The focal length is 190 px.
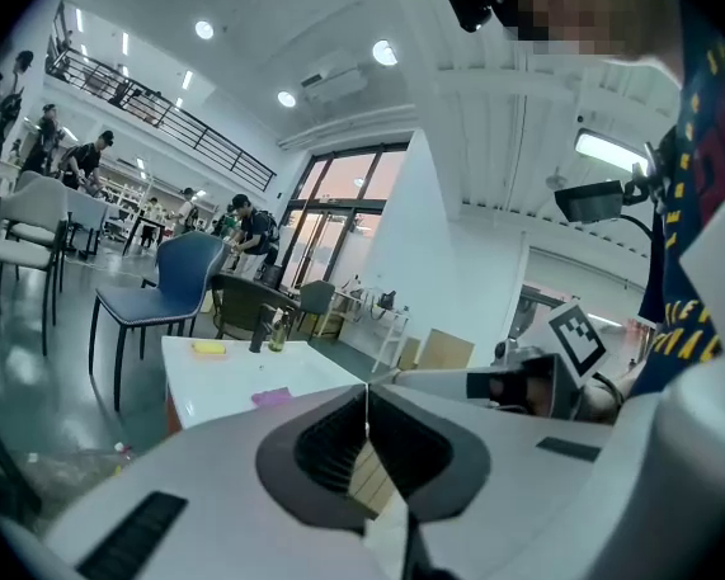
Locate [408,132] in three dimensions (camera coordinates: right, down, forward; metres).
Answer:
(0.930, -3.274, 3.266)

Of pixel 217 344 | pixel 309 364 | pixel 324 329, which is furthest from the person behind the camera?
pixel 324 329

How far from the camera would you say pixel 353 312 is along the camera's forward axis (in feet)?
9.55

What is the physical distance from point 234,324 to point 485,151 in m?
2.49

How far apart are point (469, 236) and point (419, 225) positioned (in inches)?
30.27

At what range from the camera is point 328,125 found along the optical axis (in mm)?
3987

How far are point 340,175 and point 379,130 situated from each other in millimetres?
1395

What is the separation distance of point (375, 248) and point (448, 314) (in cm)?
157.2

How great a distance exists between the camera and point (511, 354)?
0.458 ft

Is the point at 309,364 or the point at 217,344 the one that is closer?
the point at 217,344

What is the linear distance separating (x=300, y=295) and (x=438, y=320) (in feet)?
5.93

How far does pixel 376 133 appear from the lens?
3.61 meters

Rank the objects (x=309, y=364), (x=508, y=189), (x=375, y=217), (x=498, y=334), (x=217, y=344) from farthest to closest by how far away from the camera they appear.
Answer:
1. (x=375, y=217)
2. (x=498, y=334)
3. (x=508, y=189)
4. (x=309, y=364)
5. (x=217, y=344)

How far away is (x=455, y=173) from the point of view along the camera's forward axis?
1.78 meters

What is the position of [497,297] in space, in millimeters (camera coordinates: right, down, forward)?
(1733, 95, 2163)

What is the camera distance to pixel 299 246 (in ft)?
14.81

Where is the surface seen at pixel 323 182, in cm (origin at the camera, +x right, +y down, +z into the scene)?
(-102.6, -280.2, 455.4)

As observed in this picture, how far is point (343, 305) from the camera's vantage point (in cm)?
292.8

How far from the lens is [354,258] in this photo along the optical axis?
3657 millimetres

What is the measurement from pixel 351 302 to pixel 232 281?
2.25 m

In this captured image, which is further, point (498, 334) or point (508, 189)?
point (498, 334)

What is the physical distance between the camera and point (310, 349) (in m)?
0.85
